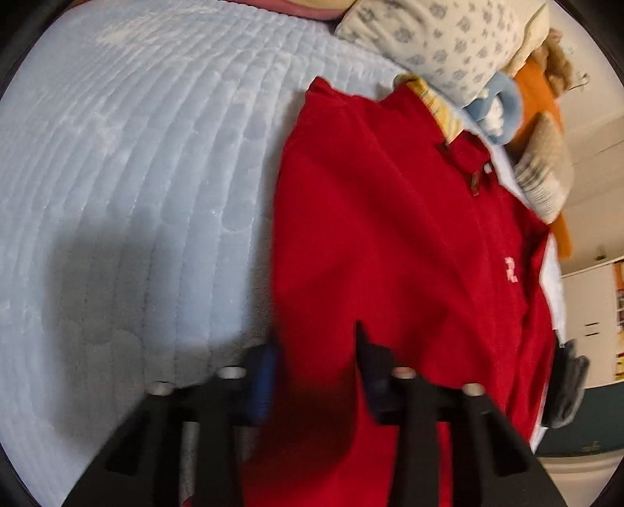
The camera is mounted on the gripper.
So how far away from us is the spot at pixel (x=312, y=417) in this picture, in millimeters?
99 millimeters
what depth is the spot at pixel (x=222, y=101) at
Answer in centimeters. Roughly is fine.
13 centimeters
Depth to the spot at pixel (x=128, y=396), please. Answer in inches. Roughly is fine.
3 inches
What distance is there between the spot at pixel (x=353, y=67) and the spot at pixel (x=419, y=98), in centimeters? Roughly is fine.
9 centimeters
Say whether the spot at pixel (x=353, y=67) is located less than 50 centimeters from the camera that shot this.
yes
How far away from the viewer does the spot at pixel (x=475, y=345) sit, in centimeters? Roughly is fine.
13 centimeters
